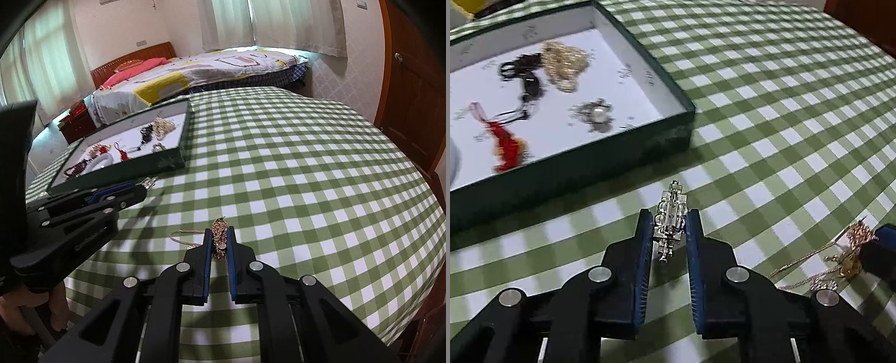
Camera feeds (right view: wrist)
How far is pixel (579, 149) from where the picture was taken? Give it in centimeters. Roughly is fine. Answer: 14 cm
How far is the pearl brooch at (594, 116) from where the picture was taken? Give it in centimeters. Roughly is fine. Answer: 19 cm
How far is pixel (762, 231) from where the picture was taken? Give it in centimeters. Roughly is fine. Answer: 16 cm
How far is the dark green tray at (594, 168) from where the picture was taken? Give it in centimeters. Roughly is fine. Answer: 16 cm
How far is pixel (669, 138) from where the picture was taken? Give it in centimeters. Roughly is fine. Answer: 17 cm
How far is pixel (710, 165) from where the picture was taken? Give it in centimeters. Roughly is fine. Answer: 19 cm
